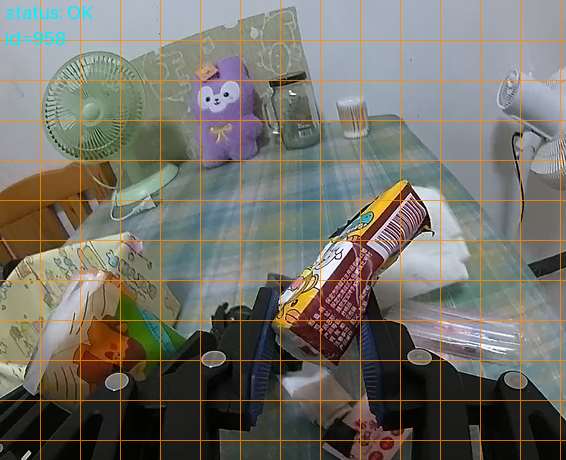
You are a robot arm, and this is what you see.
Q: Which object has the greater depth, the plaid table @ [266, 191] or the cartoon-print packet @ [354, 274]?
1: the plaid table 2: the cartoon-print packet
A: 1
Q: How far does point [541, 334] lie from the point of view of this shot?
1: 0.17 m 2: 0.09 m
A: 1
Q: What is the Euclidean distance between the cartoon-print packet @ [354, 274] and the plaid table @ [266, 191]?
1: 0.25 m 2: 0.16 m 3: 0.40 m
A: 3
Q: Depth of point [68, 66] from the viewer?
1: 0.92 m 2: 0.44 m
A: 2
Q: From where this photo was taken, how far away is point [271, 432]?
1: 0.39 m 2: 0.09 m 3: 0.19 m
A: 3
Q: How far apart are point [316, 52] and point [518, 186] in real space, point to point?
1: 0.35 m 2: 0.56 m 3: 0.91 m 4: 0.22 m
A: 2
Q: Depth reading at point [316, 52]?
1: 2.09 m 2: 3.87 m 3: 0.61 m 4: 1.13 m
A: 3
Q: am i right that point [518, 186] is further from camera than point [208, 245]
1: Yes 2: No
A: 1
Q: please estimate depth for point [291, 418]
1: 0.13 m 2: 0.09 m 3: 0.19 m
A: 3
